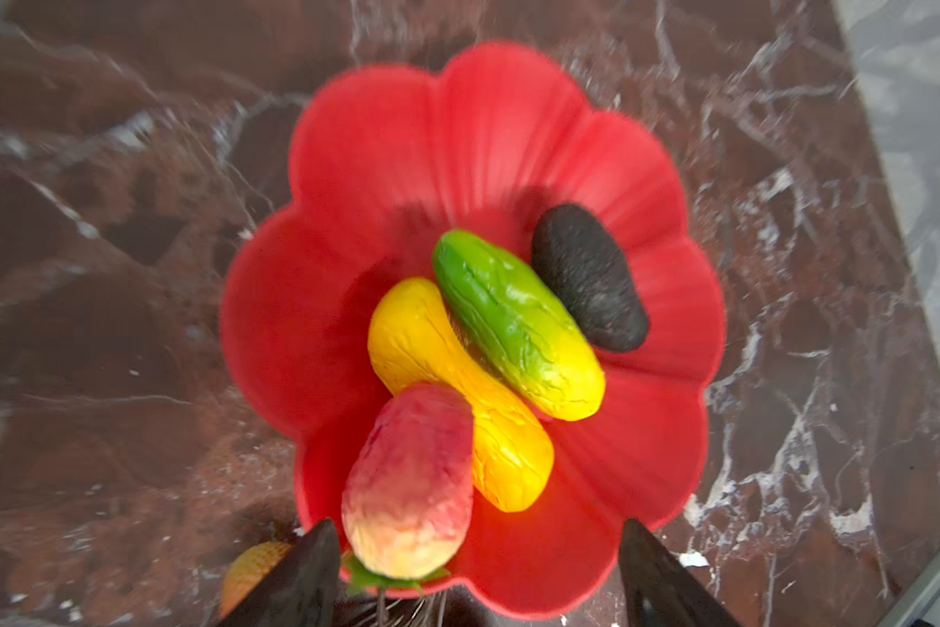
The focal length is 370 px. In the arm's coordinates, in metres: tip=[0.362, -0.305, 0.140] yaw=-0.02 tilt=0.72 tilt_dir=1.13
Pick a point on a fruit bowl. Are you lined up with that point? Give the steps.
Fruit bowl: pixel (420, 155)
Going straight down, the gripper lands at: (437, 505)
Gap right in the image ≈ -0.003 m
Gap up in the image ≈ 0.151 m
Image right, in the arm's axes = (cos(yaw), sin(yaw)) = (cos(-0.02), sin(-0.02)) = (1.000, -0.020)
Image up, in the arm's axes = (-sin(yaw), cos(yaw)) = (0.020, 1.000)
Move = gap right × image right + gap up × image up = -0.003 × (1.000, -0.020) + 0.151 × (0.020, 1.000) = (0.000, 0.151) m
Goal = tip + move = (0.362, -0.305) + (0.000, 0.151) = (0.362, -0.154) m
Length of the move = √(0.000² + 0.151²) = 0.151 m
Lined up (within 0.02 m)? 0.151 ≥ 0.02, so no
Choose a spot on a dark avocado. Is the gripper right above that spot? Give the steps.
Dark avocado: pixel (577, 256)
Going straight down, the gripper lands at: (437, 505)
Gap right in the image ≈ 0.079 m
Gap up in the image ≈ 0.104 m
Image right, in the arm's axes = (cos(yaw), sin(yaw)) = (cos(-0.02), sin(-0.02)) = (1.000, -0.020)
Image up, in the arm's axes = (-sin(yaw), cos(yaw)) = (0.020, 1.000)
Move = gap right × image right + gap up × image up = 0.079 × (1.000, -0.020) + 0.104 × (0.020, 1.000) = (0.081, 0.102) m
Goal = tip + move = (0.362, -0.305) + (0.081, 0.102) = (0.443, -0.203) m
Length of the move = √(0.081² + 0.102²) = 0.130 m
Lined up (within 0.02 m)? 0.130 ≥ 0.02, so no
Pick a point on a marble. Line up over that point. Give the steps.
Marble: pixel (125, 116)
Going straight down, the gripper lands at: (437, 505)
Gap right in the image ≈ -0.136 m
Gap up in the image ≈ 0.156 m
Image right, in the arm's axes = (cos(yaw), sin(yaw)) = (cos(-0.02), sin(-0.02)) = (1.000, -0.020)
Image up, in the arm's axes = (-sin(yaw), cos(yaw)) = (0.020, 1.000)
Move = gap right × image right + gap up × image up = -0.136 × (1.000, -0.020) + 0.156 × (0.020, 1.000) = (-0.133, 0.159) m
Goal = tip + move = (0.362, -0.305) + (-0.133, 0.159) = (0.229, -0.146) m
Length of the move = √((-0.133)² + 0.159²) = 0.207 m
Lined up to begin with (within 0.02 m)? 0.207 ≥ 0.02, so no
